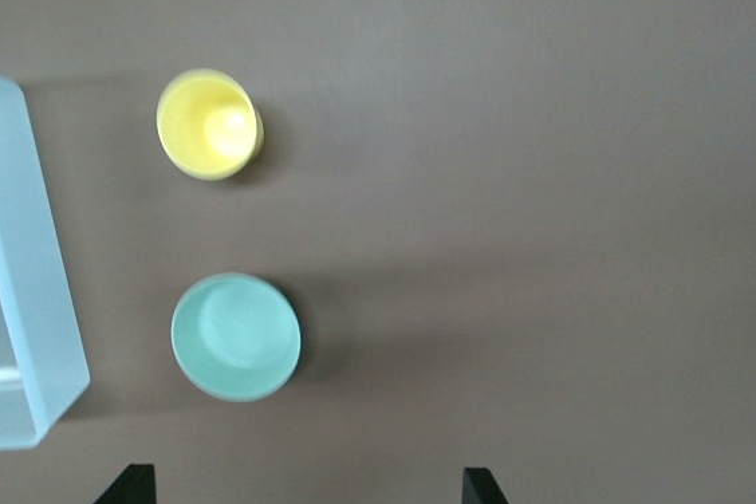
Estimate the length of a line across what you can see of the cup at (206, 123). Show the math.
Physical span ≈ 8.6 cm
Endpoints: (165, 148), (250, 99)
Apparent span = √((250 − 165)² + (148 − 99)²) = 98 px
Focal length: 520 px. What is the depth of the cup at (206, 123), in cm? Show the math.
Depth = focal length × physical span / apparent span = 520 × 8.6 / 98 = 45.6 cm
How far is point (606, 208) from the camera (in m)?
0.479
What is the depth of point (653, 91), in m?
0.451
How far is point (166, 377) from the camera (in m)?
0.544
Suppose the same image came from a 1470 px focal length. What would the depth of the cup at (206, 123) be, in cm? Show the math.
Depth = focal length × physical span / apparent span = 1470 × 8.6 / 98 = 129.0 cm
